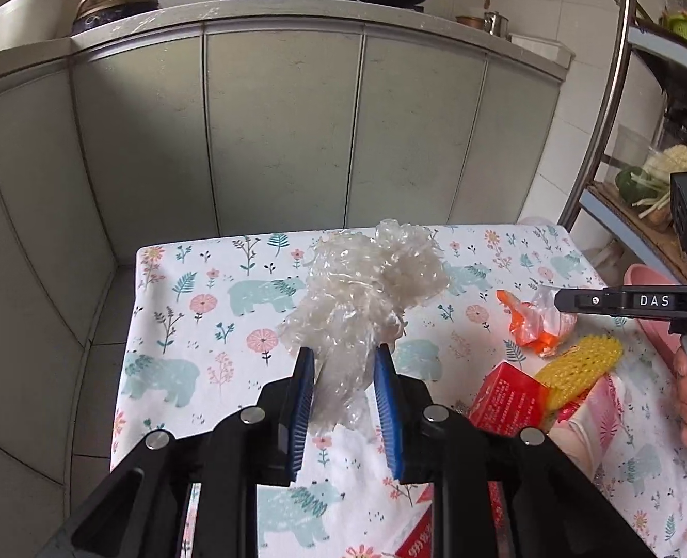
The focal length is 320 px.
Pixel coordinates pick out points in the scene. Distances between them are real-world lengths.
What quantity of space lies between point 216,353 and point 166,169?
2.443 ft

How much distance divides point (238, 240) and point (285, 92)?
1.965ft

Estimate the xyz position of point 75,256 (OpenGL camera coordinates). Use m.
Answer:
(-0.693, 0.057, -0.606)

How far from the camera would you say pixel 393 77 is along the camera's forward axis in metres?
0.725

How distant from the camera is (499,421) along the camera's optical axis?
151 mm

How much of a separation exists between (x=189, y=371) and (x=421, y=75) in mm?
887

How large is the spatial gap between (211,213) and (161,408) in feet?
2.619

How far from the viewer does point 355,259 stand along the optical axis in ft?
0.440

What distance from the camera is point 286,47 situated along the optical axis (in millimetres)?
614

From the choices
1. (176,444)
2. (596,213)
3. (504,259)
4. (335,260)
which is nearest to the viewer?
(176,444)

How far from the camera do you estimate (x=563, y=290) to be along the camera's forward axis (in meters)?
0.210

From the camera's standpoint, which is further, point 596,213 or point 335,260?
point 596,213

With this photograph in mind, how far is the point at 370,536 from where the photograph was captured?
0.128 meters

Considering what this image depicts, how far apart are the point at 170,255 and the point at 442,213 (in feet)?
3.291

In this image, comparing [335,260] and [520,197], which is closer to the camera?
[335,260]

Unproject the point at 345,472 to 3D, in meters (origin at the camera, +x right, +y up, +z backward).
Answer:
(0.001, -0.110, -0.157)

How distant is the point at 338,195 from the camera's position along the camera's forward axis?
94.2 cm

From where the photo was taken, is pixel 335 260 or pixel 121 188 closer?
pixel 335 260

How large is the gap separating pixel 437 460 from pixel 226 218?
36.64 inches

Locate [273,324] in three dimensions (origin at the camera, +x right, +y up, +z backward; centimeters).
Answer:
(-5.2, -3.4, -23.1)

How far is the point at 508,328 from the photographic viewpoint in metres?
0.249

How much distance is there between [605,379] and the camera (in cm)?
16.5

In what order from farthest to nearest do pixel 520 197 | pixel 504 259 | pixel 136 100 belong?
pixel 520 197, pixel 136 100, pixel 504 259
